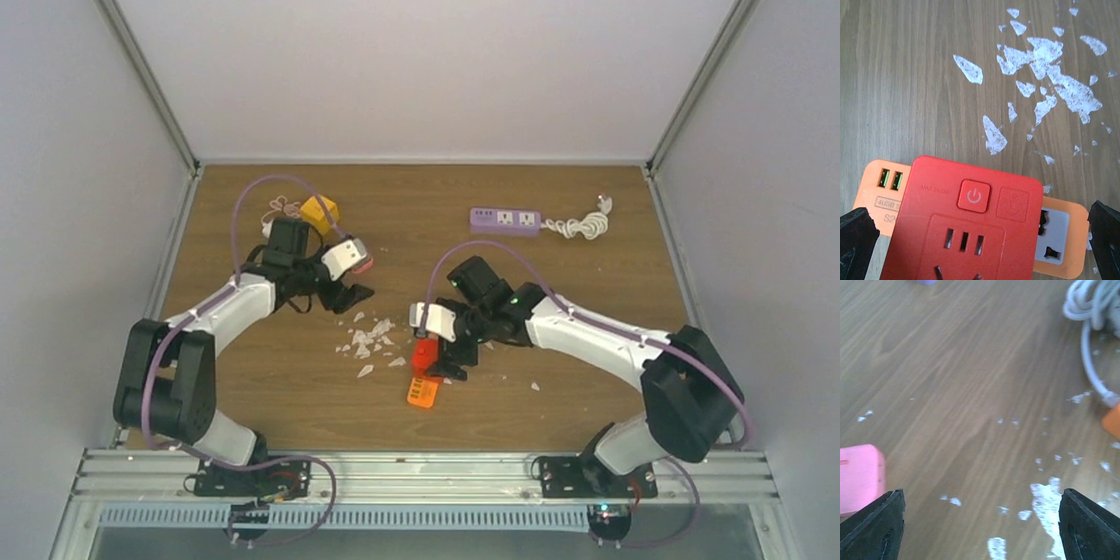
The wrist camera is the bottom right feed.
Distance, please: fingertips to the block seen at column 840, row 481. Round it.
About 14 cm.

